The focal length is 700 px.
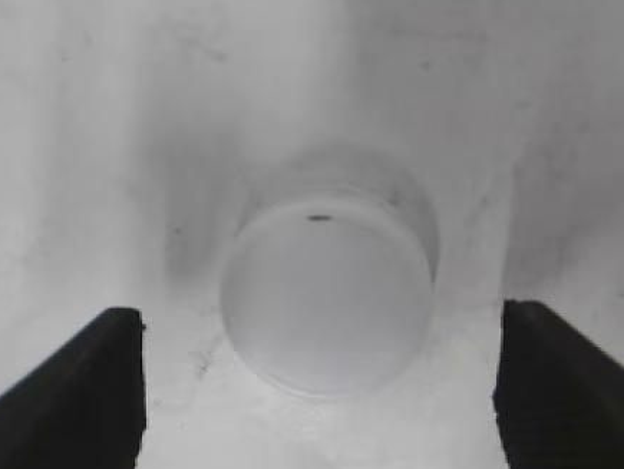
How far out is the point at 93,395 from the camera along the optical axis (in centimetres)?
9.9

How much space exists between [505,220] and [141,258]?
0.066 meters

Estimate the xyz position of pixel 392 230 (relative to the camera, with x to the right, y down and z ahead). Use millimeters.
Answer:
(14, -1, 122)

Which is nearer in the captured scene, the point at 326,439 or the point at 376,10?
the point at 376,10

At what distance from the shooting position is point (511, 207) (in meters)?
0.119

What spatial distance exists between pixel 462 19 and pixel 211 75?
0.042m

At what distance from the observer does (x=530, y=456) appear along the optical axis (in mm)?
107

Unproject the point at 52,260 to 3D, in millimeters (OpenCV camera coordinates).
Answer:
(-49, 5, 134)

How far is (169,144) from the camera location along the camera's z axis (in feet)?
0.406

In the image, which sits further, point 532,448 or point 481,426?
point 481,426

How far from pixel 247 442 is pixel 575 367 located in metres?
0.070

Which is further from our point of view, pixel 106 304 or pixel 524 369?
pixel 106 304

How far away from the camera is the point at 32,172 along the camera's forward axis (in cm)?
12.9

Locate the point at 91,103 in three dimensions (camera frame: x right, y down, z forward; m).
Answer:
(-0.038, -0.023, 0.123)

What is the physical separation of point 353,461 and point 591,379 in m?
0.060

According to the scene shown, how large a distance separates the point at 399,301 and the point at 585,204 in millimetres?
36

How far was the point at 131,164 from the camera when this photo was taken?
126 millimetres

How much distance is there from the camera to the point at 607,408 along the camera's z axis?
0.278 ft

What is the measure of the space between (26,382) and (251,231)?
4.5cm

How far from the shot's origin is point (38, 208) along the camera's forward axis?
131 mm

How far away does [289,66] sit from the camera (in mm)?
117
